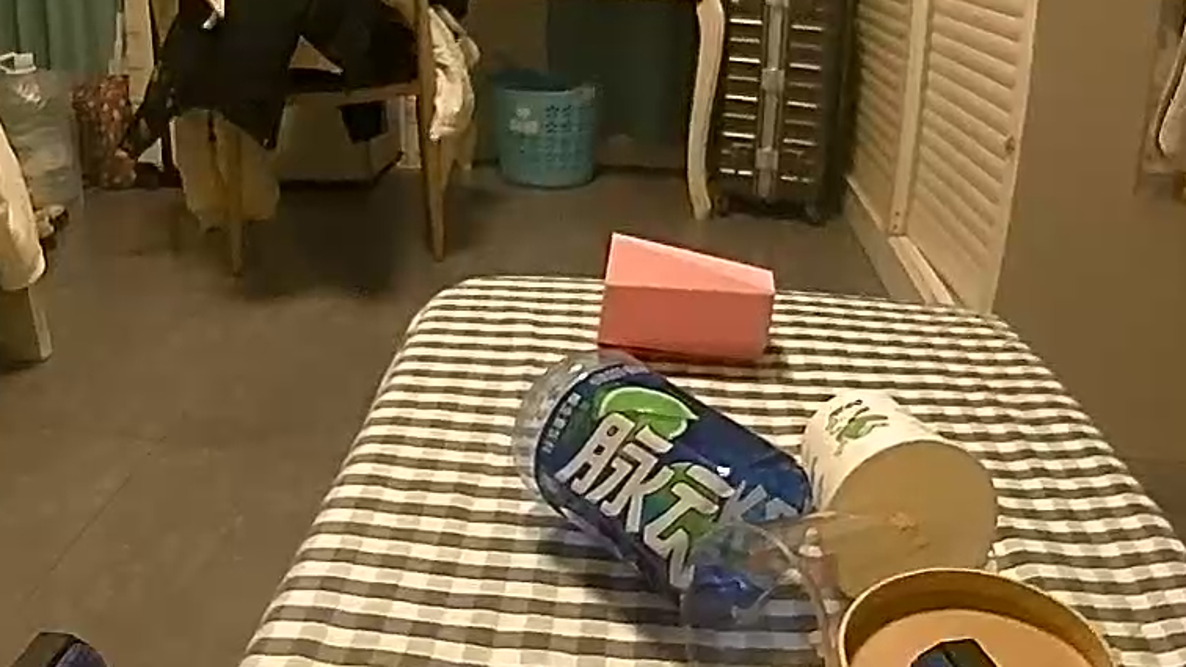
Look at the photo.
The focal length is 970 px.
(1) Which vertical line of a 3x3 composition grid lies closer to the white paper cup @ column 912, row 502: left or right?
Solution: right
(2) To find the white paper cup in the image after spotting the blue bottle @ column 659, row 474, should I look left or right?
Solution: right
